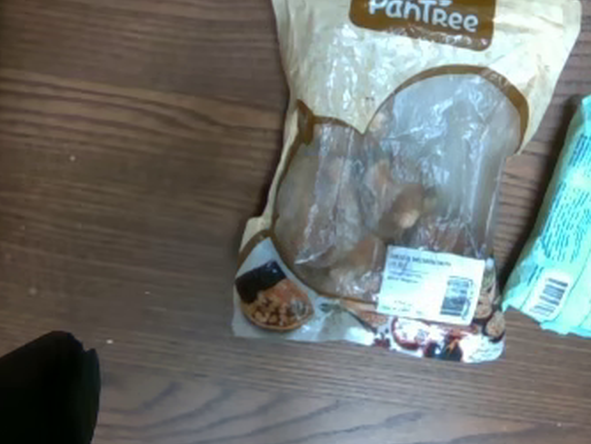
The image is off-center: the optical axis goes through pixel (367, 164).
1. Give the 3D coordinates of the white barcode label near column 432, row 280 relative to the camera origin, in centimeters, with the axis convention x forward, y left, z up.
28.4, -3.3, -5.7
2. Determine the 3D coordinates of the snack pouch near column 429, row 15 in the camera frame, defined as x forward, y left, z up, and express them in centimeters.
27.6, -3.0, 7.2
